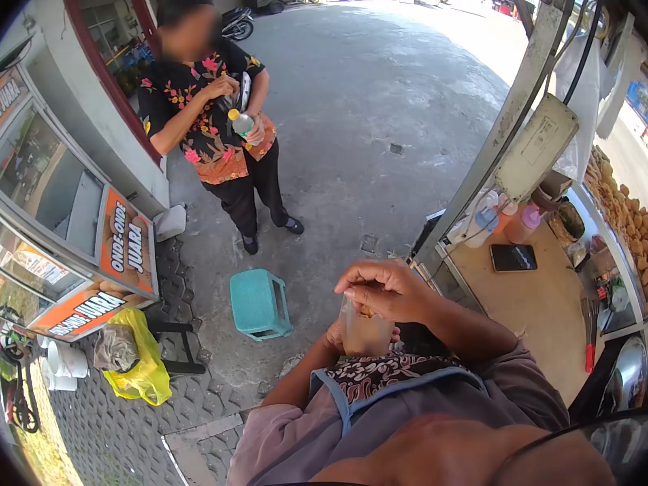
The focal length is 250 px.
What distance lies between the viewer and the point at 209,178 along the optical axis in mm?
906

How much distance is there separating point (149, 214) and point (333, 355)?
1.789m

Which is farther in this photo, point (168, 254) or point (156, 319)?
point (168, 254)

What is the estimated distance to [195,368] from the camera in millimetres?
1305

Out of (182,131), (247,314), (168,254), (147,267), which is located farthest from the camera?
(168,254)

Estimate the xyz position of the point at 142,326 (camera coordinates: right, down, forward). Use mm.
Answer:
(-892, 415, 938)

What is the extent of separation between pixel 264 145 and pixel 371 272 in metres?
0.837

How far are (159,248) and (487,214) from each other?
211.5cm

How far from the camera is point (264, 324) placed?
115.3cm

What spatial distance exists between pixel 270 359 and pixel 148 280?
0.889 meters

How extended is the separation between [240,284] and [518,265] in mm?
1489

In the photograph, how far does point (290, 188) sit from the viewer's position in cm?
187.2

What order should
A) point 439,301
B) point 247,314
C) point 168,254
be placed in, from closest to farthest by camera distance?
point 439,301 < point 247,314 < point 168,254

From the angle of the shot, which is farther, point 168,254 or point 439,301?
point 168,254

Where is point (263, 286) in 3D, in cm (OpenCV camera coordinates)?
(-29.0, 21.2, 117.0)

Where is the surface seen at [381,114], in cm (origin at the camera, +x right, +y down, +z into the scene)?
(59.7, -135.4, 232.6)

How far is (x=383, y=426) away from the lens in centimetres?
18.4

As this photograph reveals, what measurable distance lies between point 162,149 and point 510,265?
1.704 m

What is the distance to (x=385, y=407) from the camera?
8.47 inches

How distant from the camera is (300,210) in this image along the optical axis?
1.769 m

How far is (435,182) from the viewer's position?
5.693 feet

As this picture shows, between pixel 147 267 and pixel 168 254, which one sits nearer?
pixel 147 267

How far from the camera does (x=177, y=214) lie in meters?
1.736
